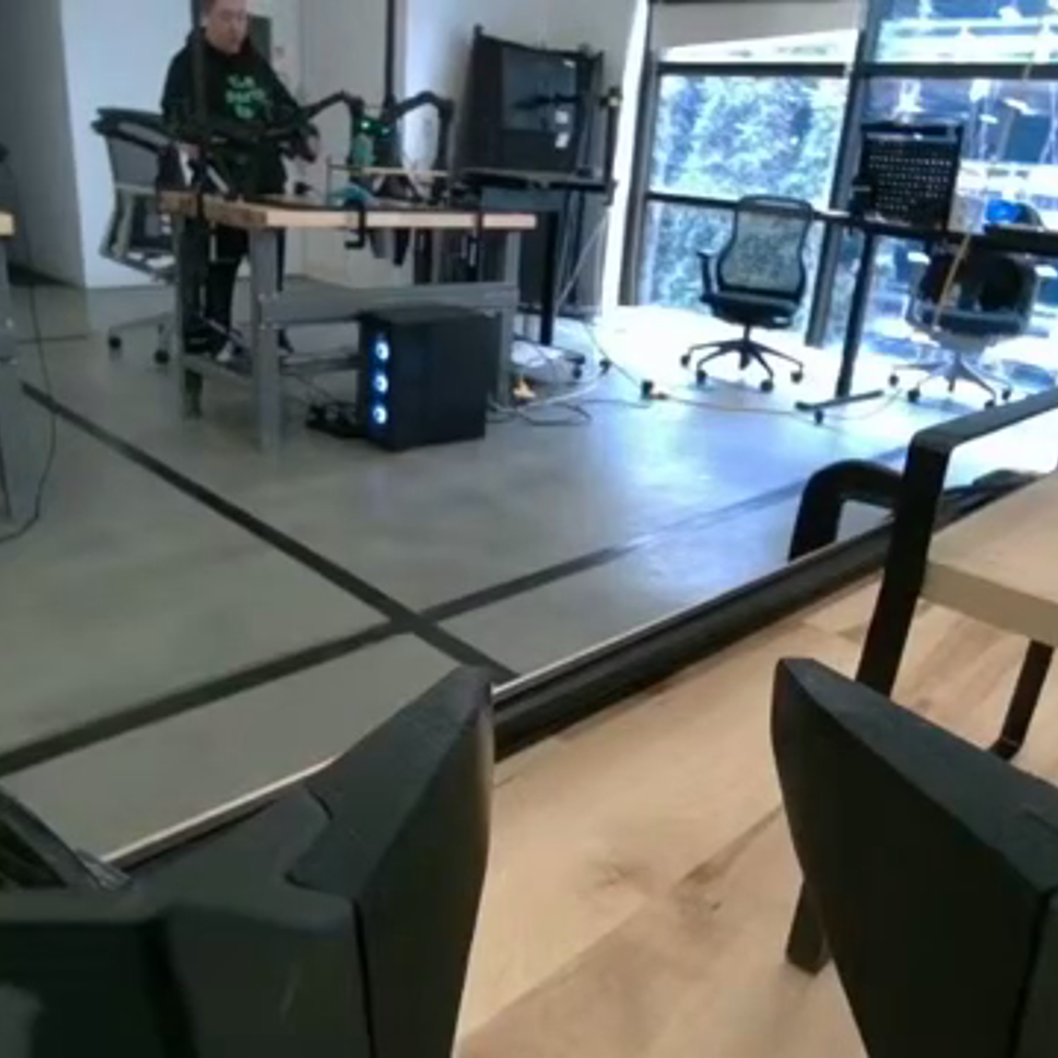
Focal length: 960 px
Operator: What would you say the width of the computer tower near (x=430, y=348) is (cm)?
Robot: 50.1 centimeters
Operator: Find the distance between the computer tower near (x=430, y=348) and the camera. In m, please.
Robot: 3.362 meters
